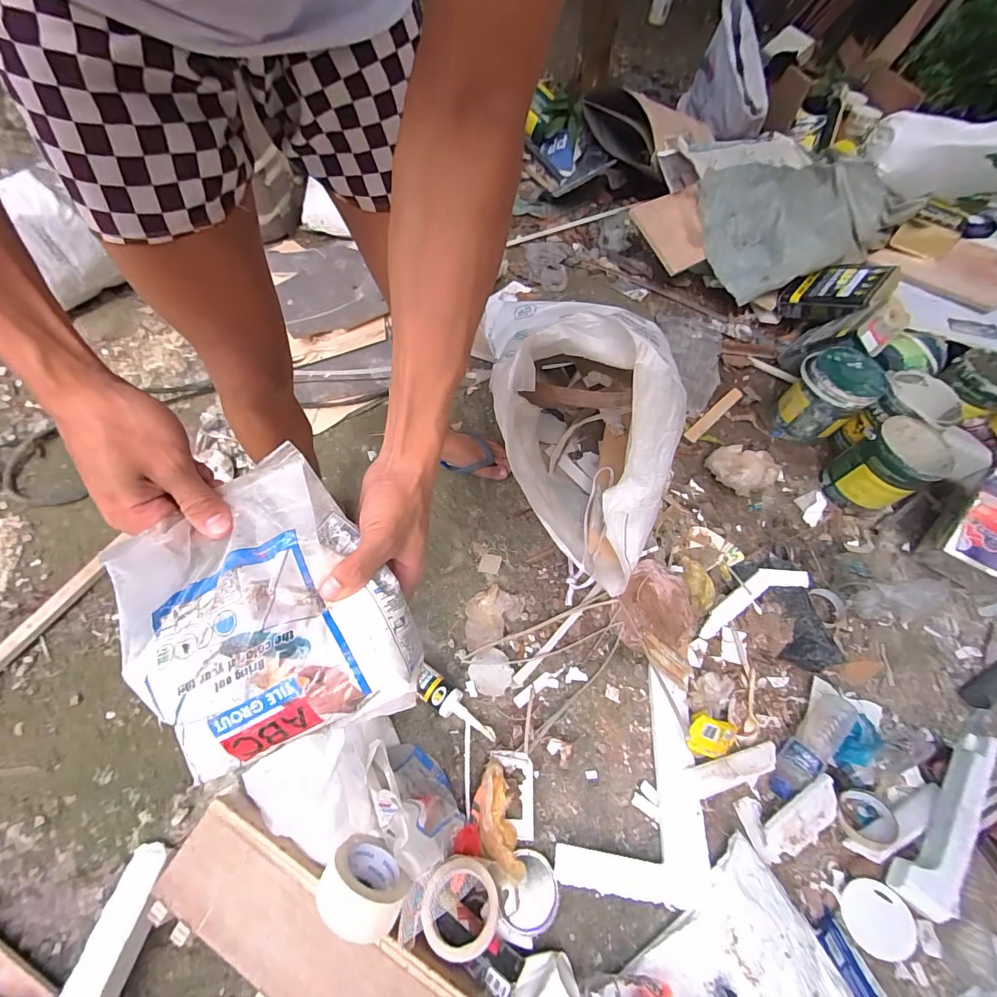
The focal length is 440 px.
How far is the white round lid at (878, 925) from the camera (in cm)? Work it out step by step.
Endpoints: (878, 880), (878, 960)
Real span ≈ 12.5 cm
Span in pixels = 960 - 880 = 80 px
Distance from the camera = focal length × real span / span in pixels = 440 × 12.5 / 80 = 68.8 cm
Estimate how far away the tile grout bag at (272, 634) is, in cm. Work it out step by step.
Endpoints: (263, 459), (409, 709)
Real span ≈ 20.3 cm
Span in pixels = √((409 - 263)² + (709 - 459)²) = 290 px
Distance from the camera = focal length × real span / span in pixels = 440 × 20.3 / 290 = 30.8 cm
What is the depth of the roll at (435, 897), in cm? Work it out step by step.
Endpoints: (459, 856), (459, 964)
Real span ≈ 14.0 cm
Span in pixels = 964 - 856 = 108 px
Distance from the camera = focal length × real span / span in pixels = 440 × 14.0 / 108 = 57.0 cm
